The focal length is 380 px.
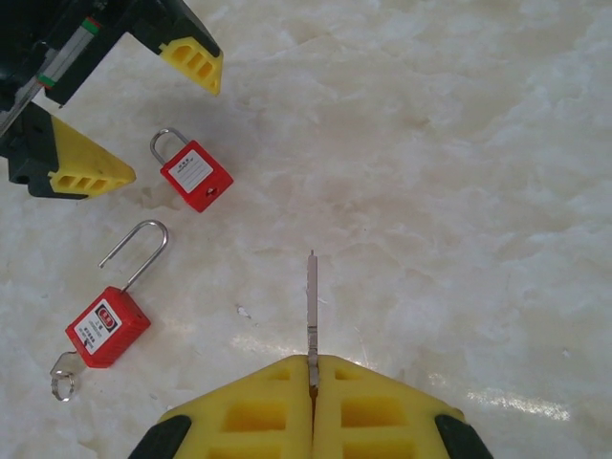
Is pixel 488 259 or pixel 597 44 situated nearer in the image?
pixel 488 259

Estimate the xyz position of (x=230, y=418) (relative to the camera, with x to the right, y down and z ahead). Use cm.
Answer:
(-1.4, 3.4, 6.8)

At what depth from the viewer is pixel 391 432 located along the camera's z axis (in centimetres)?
6.0

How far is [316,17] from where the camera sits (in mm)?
349

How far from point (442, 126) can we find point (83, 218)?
311 millimetres

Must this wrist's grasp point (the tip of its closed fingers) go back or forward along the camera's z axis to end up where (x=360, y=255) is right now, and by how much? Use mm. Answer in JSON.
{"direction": "forward", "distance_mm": 169}

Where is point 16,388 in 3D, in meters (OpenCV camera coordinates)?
(-0.224, 0.120, 0.288)

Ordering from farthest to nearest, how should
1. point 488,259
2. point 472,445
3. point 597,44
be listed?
point 597,44 → point 488,259 → point 472,445

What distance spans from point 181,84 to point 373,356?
300mm

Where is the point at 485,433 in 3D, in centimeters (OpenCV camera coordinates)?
(10.1, 11.3, 21.0)

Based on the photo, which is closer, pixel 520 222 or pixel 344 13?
pixel 520 222

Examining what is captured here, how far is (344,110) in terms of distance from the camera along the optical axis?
30.6cm

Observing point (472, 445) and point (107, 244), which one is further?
point (107, 244)

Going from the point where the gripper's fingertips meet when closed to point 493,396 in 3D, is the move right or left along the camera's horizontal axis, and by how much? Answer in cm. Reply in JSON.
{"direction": "right", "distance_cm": 10.8}

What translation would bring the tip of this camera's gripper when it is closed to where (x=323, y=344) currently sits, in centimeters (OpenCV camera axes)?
(1.1, 3.8, 15.4)

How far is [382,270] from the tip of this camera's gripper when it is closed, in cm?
17.0

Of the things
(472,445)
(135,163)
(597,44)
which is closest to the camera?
(472,445)

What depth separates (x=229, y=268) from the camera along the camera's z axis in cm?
28.2

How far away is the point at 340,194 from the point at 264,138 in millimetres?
86

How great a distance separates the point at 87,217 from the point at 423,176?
11.24 inches

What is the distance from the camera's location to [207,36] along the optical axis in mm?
206

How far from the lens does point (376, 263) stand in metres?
0.257

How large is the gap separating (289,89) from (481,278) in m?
0.218

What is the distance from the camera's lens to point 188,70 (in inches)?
8.53

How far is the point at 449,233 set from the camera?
0.253 metres

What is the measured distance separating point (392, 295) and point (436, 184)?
0.086 m

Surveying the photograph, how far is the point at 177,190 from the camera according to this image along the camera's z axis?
29.3cm
